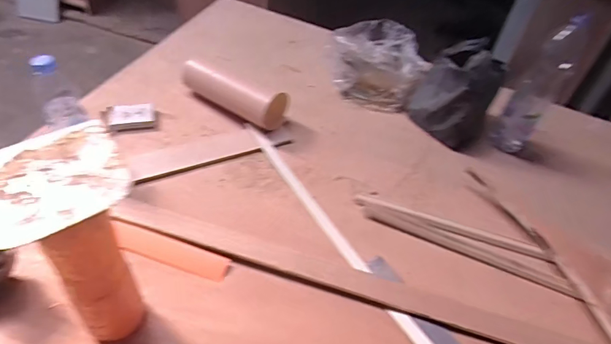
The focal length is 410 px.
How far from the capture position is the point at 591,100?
1.68m

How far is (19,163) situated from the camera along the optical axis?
0.41 m

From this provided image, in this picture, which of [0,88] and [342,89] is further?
[0,88]

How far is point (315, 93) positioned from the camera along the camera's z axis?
41.87 inches

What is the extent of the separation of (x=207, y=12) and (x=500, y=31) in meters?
1.82

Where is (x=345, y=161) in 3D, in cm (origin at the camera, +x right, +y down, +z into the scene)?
(8.9, -2.4, 91.7)

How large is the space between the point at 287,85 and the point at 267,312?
62.5cm

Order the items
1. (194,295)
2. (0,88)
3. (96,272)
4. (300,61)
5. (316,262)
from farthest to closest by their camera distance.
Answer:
(0,88)
(300,61)
(316,262)
(194,295)
(96,272)

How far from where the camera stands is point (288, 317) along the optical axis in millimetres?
664

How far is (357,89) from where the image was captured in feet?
3.46

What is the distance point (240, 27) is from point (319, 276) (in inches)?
32.53

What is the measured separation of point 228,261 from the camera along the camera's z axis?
2.328 ft

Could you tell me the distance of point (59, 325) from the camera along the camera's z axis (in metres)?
0.62

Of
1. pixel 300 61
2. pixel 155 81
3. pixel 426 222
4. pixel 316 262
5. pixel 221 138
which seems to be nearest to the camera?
pixel 316 262

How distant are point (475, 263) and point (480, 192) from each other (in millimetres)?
157

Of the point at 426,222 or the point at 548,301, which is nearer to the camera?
the point at 548,301

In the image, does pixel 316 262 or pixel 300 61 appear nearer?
pixel 316 262

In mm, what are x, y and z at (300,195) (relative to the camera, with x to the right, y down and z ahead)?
(-11, 48, 828)

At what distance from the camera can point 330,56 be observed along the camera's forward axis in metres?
1.13

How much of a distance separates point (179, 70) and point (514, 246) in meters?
0.89

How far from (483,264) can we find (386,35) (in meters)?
0.66

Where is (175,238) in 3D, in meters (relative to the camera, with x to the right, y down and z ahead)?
(-0.224, 0.114, 0.701)

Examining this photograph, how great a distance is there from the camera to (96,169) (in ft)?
1.37
